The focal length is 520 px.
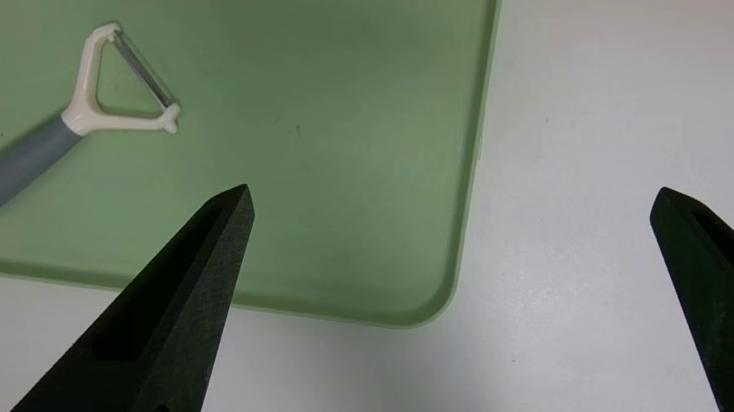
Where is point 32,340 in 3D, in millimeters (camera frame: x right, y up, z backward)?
(-222, -90, -358)

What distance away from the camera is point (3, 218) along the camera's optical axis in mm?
345

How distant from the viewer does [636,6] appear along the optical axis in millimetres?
303

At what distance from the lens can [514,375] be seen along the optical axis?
1.103 feet

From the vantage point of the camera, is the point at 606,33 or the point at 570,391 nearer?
the point at 606,33

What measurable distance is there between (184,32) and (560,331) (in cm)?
29.9

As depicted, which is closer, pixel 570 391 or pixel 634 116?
pixel 634 116

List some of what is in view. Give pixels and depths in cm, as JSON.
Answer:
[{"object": "table", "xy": [650, 95], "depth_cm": 30.8}]

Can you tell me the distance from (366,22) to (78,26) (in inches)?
6.76

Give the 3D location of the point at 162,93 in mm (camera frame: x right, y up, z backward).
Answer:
(-122, 68, -326)

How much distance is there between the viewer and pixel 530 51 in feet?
1.019

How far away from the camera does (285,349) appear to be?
0.346 metres

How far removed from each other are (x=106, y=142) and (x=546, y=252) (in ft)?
0.931

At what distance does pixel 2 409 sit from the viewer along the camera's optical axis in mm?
366

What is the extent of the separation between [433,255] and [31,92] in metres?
0.265

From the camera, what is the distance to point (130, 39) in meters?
0.325

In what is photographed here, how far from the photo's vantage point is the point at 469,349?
33.6cm
